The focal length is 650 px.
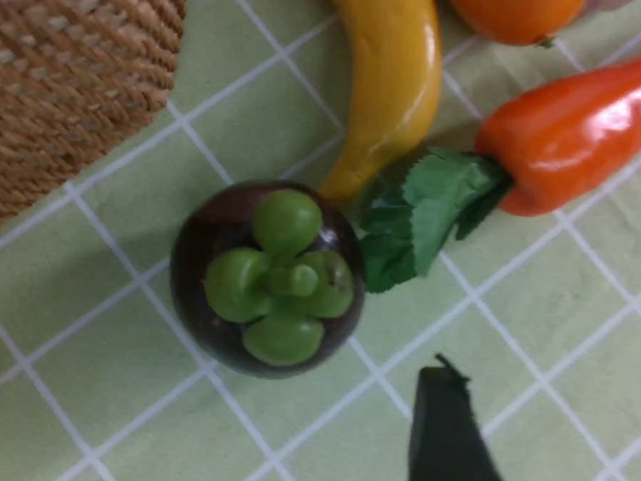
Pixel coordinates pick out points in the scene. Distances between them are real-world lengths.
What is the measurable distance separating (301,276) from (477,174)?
0.09 meters

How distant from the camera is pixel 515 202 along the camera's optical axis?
24.1cm

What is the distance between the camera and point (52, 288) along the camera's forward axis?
23.4cm

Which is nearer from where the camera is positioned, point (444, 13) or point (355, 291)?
point (355, 291)

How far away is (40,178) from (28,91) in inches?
2.34

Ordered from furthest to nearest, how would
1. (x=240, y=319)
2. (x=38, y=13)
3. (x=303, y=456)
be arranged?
(x=303, y=456) > (x=240, y=319) > (x=38, y=13)

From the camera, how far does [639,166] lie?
273 mm

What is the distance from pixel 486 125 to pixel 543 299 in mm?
72

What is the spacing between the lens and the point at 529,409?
0.24 m

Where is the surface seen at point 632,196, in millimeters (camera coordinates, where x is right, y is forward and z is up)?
(127, 269, 18)

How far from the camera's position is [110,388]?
228mm

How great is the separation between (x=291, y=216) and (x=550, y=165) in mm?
98

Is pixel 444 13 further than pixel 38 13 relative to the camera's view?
Yes

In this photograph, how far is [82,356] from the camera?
0.23 meters

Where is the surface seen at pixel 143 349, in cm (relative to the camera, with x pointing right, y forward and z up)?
(-6.4, 23.2, -4.0)

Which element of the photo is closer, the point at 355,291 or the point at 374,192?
the point at 355,291

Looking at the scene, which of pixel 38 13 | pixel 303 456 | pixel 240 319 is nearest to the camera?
pixel 38 13

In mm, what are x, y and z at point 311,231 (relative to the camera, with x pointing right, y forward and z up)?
(-3, 189, 3)

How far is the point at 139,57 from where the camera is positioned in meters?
0.18

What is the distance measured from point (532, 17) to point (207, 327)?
16.0cm

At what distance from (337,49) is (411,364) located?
0.13 metres

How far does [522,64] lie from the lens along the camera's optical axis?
279 mm

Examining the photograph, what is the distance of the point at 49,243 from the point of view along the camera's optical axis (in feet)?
0.78
